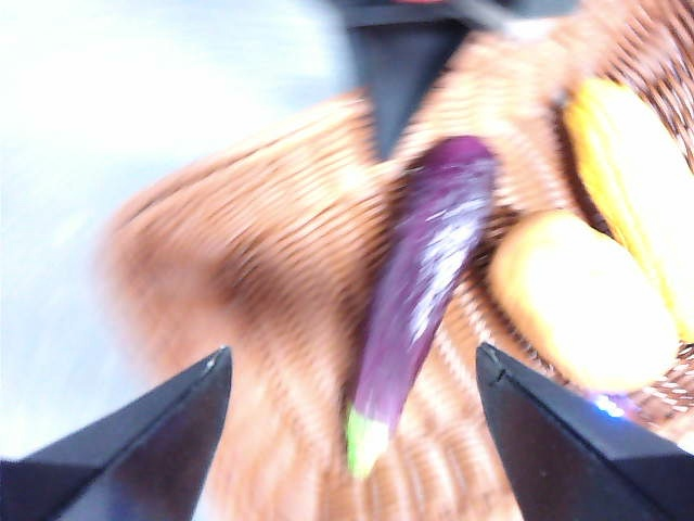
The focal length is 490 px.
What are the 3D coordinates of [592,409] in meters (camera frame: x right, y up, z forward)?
(0.038, -0.024, 0.079)

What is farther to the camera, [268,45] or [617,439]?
[268,45]

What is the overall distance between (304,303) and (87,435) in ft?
0.569

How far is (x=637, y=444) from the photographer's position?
0.067 m

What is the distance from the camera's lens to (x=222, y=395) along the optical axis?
0.346 ft

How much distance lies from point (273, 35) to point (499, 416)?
1.078ft

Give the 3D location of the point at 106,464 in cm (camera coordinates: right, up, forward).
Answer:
(-3.1, -2.5, 6.2)

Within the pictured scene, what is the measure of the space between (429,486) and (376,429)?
15.0cm

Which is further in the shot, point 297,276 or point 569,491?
point 297,276

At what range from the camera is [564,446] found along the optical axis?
3.01 inches

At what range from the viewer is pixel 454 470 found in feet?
0.223

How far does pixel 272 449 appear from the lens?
8.0 centimetres

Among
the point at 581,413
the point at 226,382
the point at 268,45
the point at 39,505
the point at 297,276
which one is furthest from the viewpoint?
the point at 268,45

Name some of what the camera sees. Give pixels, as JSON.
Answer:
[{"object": "eggplant", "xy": [418, 287]}, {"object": "potato", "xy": [580, 299]}, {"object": "corn cob", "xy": [634, 179]}, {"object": "basket", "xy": [251, 272]}]

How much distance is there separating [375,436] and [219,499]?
185mm

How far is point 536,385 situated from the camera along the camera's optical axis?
0.088 metres

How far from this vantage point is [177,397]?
0.083m

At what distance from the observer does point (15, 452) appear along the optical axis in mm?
357
